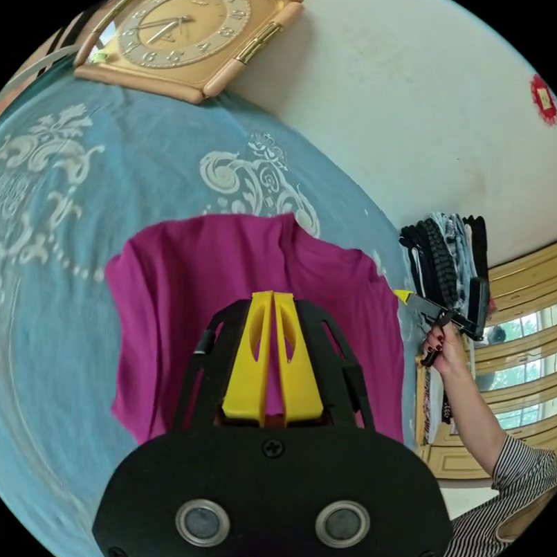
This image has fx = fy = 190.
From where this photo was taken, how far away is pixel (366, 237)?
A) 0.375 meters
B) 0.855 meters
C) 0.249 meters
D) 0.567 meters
D)
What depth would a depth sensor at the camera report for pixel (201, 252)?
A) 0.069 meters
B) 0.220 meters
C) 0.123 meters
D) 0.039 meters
B)
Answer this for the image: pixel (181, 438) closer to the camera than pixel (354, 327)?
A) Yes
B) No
A)
